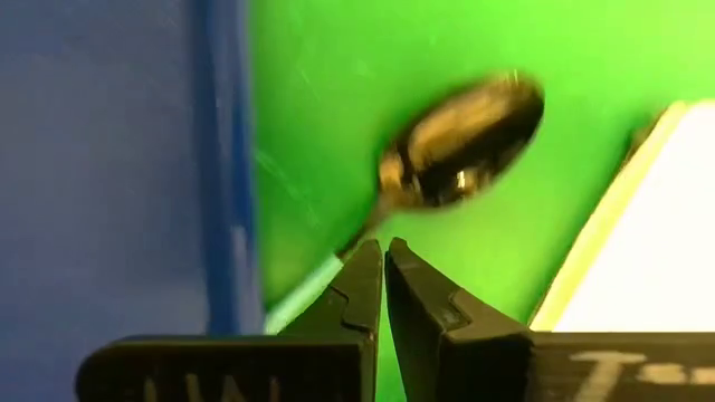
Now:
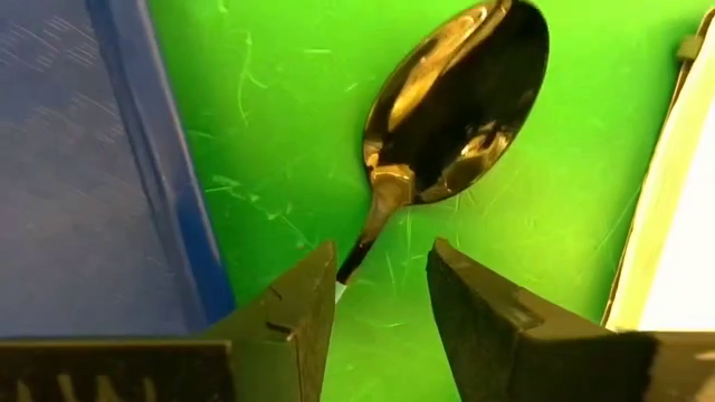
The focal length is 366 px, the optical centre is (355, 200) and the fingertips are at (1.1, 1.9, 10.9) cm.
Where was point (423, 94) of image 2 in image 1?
[440, 136]
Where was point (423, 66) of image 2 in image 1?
[446, 113]
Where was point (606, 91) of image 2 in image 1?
[573, 156]
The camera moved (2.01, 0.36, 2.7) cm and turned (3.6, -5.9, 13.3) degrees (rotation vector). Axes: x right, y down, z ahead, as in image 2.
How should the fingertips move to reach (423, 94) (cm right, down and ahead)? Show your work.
Same point in image 1: (440, 136)
Lens distortion: small
Without the rotation = (440, 136) rotated by (-3.6, 5.9, -13.3) degrees = (464, 135)
Shift in x = 464 − 423 = 41 px
Pixels from centre = 464 − 355 = 109 px
Depth = (focal length × move right − pixels from centre × move ahead) ÷ shift = (366 × 2.01 − 109 × 2.7) ÷ 41 = (735.66 − 294.3) ÷ 41 = 441.36 ÷ 41 = 10.8 cm
Right of the camera = (x − centre x) × depth ÷ focal length = (423 − 355) × 10.8 ÷ 366 = 2.0 cm
Down from the camera = (y − centre y) × depth ÷ focal length = (94 − 200) × 10.8 ÷ 366 = -3.1 cm
From the fingertips = (right, down, depth) − fingertips = (2.0, -3.1, 10.8) − (1.1, 1.9, 10.9) = (0.9, -5.0, -0.1) cm
Between the fingers? no
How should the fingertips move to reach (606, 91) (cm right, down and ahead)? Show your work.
Same point in image 1: (573, 156)
Lens distortion: small
Without the rotation = (573, 156) rotated by (-3.6, 5.9, -13.3) degrees = (610, 121)
Shift in y = 121 − 91 = 30 px
Pixels from centre = 121 − 200 = -79 px
Depth = (focal length × move down − pixels from centre × move ahead) ÷ shift = (366 × 0.36 − (-79) × 2.7) ÷ 30 = (131.76 − (-213.3)) ÷ 30 = 345.06 ÷ 30 = 11.5 cm
Right of the camera = (x − centre x) × depth ÷ focal length = (606 − 355) × 11.5 ÷ 366 = 7.9 cm
Down from the camera = (y − centre y) × depth ÷ focal length = (91 − 200) × 11.5 ÷ 366 = -3.4 cm
From the fingertips = (right, down, depth) − fingertips = (7.9, -3.4, 11.5) − (1.1, 1.9, 10.9) = (6.8, -5.3, 0.6) cm
Between the fingers? no
